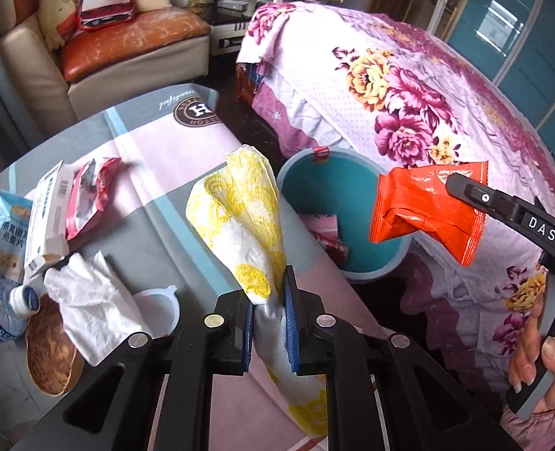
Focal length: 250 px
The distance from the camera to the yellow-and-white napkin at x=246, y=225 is 10.3 cm.
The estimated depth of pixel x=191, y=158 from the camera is 27.6 cm.
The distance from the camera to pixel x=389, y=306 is 60.5 cm.
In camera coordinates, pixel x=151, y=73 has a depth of 75.3 cm.
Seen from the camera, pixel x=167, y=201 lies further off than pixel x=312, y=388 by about 16.3 cm.
